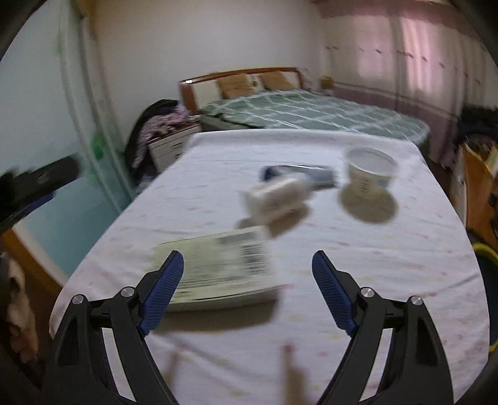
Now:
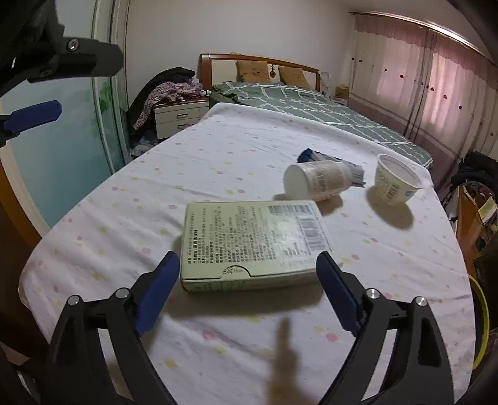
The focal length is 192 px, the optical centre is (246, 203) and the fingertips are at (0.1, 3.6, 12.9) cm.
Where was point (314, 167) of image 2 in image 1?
[265, 188]
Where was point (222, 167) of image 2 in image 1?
[194, 203]
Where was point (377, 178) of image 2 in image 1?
[349, 174]
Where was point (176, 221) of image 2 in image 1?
[156, 260]
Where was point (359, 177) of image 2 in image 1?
[328, 178]
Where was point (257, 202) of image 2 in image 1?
[211, 235]
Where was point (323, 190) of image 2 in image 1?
[277, 208]
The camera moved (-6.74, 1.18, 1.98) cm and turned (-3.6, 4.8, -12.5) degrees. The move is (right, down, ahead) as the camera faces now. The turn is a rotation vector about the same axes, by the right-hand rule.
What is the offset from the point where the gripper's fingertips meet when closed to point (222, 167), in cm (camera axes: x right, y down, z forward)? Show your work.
Match in image 1: (194, 203)
Lens distortion: small
Without the rotation = (194, 203) rotated by (3.6, -4.8, 12.5) degrees = (179, 177)
Parallax in x = 179 - 222 = -43 px
Pixels from centre = 179 - 246 = -67 px
Depth = (focal length * move right - pixels from centre * move ahead) / parallax = (192 * (-6.74) - (-67) * 1.98) / (-43) = (-1294.08 - (-132.66)) / (-43) = -1161.42 / (-43) = 27.0 cm
Right of the camera = (x - centre x) * depth / focal length = (222 - 246) * 27.0 / 192 = -3.4 cm
Down from the camera = (y - centre y) * depth / focal length = (167 - 203) * 27.0 / 192 = -5.1 cm
From the fingertips = (right, down, depth) - fingertips = (-3.4, -5.1, 27.0) - (0.1, 3.6, 12.9) = (-3.5, -8.7, 14.1) cm
Would the fingertips close on that exact spot? no
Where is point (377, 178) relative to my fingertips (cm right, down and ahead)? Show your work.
Match in image 1: (349, 174)
Lens distortion: too large to triangulate
Depth by eye ≈ 24.9 cm
Right of the camera ≈ 20.5 cm
Down from the camera ≈ -3.9 cm
From the fingertips = (right, down, depth) - fingertips = (20.5, -3.9, 24.9) - (0.1, 3.6, 12.9) = (20.4, -7.5, 12.0) cm
Would the fingertips close on that exact spot? no
